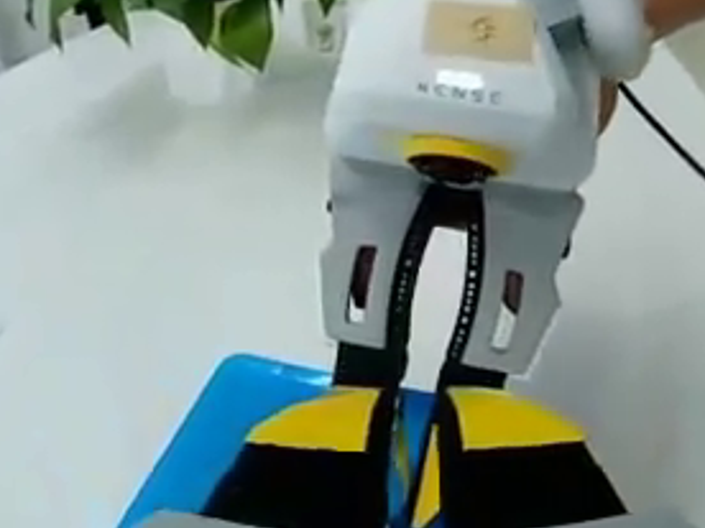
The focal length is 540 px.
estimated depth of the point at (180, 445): 0.206 m.
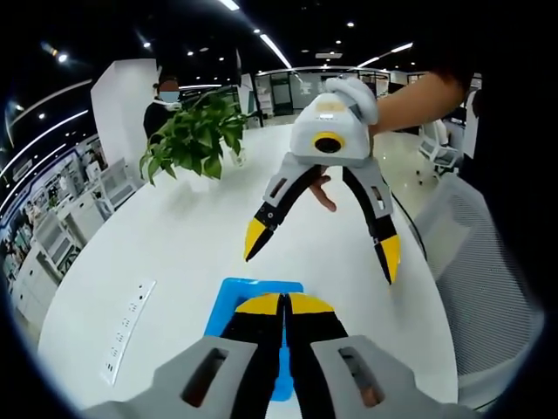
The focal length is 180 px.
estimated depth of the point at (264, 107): 5.648 m.
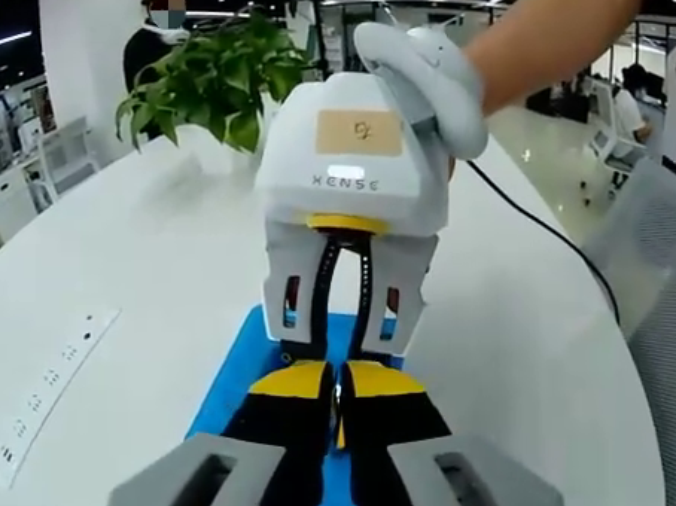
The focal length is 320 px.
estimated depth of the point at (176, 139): 0.534 m.
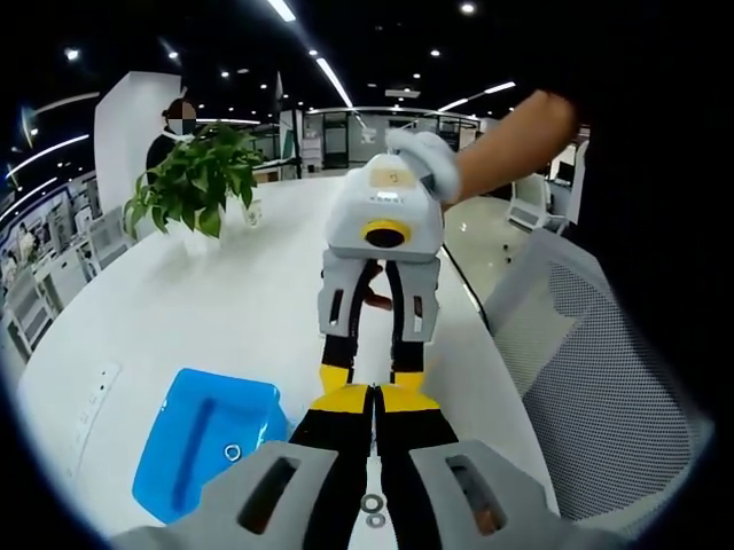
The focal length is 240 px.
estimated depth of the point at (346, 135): 5.295 m.
